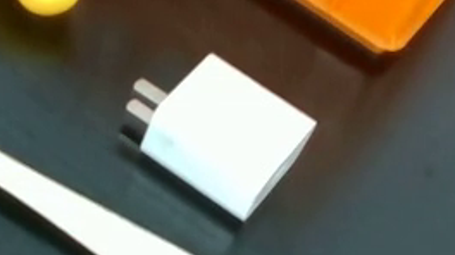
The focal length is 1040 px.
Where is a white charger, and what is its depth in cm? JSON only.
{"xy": [224, 135], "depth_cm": 40.6}
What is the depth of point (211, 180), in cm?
41.2
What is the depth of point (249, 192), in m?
0.403
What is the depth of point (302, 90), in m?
0.466
